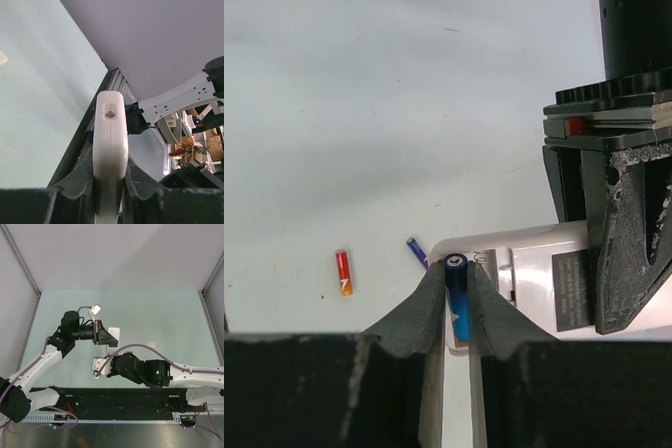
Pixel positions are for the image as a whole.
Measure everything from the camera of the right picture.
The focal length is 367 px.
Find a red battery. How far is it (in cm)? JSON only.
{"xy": [344, 271], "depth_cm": 35.9}
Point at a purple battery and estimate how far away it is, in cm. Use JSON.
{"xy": [417, 249], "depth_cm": 41.3}
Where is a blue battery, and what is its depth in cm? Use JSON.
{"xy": [457, 291], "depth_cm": 13.4}
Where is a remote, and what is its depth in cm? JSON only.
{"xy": [524, 280], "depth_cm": 15.7}
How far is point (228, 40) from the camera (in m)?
0.32
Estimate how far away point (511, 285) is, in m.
0.16
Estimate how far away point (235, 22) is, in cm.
32.1
